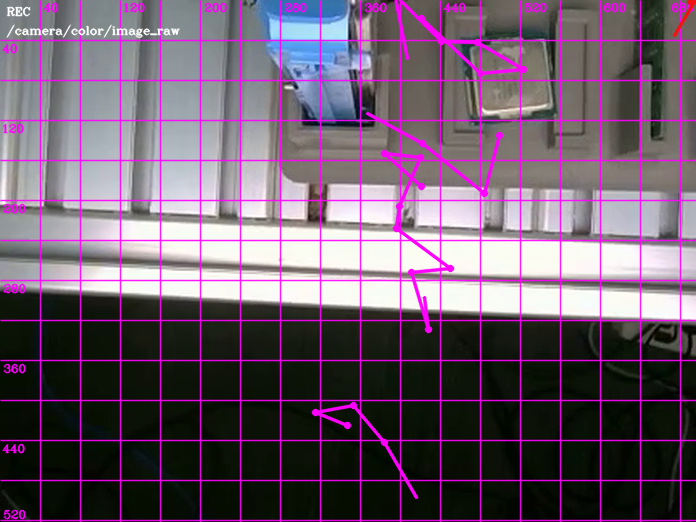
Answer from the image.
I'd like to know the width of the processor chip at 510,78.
1.5 inches
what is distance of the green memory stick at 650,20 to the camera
10.5 inches
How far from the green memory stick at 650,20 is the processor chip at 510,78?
2.6 inches
